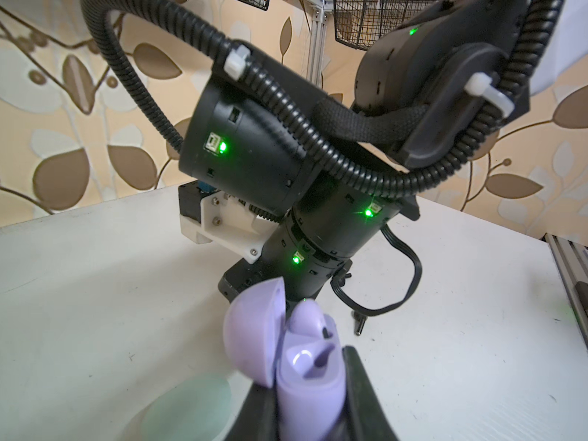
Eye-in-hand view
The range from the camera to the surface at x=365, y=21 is 63.8 cm.
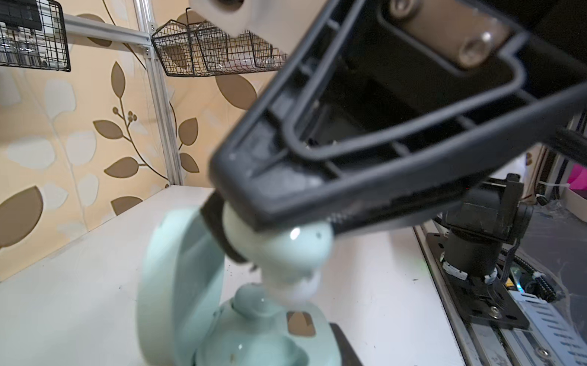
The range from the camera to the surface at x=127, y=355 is 27.2 cm.
